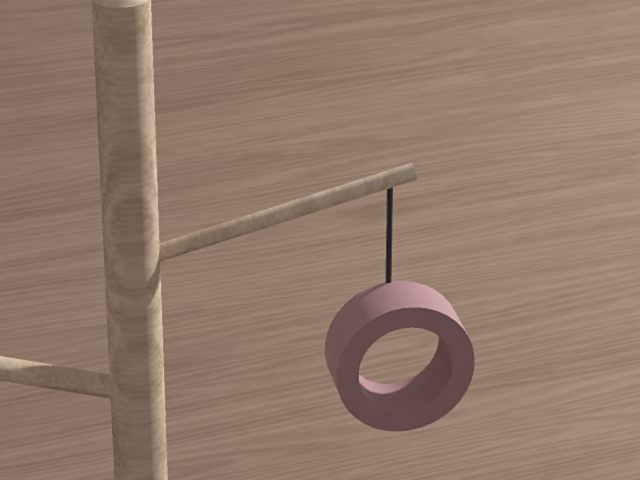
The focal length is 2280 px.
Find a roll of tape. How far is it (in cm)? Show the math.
Location: (416, 392)
Edges: (371, 287), (428, 424)
Size in pixels = sqrt((428 - 371)**2 + (424 - 287)**2) = 148 px
Real size ~ 5.0 cm
Depth = focal length * real size / size in pixels = 2280 * 5.0 / 148 = 77.0 cm
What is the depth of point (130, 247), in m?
0.727
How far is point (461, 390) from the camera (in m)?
0.762
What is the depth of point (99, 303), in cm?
129.0
